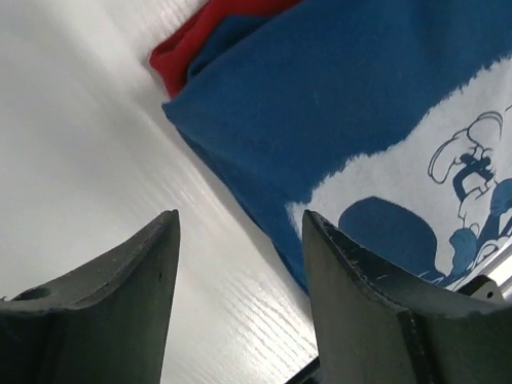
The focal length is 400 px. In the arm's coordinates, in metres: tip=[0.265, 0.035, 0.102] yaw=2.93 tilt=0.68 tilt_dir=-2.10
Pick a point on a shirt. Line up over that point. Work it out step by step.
Shirt: at (393, 102)
Where the gripper would land: (203, 169)
Error right in the image: about 0.084 m
Error up in the image: about 0.041 m
Image right, in the arm's axes = (cos(yaw), sin(yaw)) = (cos(2.93), sin(2.93)) = (-0.978, 0.210)
Image up, in the arm's axes = (-sin(yaw), cos(yaw)) = (-0.210, -0.978)
Move = error right * image right + error up * image up = 0.084 * (-0.978, 0.210) + 0.041 * (-0.210, -0.978) = (-0.091, -0.022) m
Target = tip + move = (0.265, 0.035) + (-0.091, -0.022) = (0.174, 0.013) m
Length of the move = sqrt((-0.091)^2 + (-0.022)^2) = 0.094 m
Already lined up (within 0.02 m)? 0.094 >= 0.02, so no
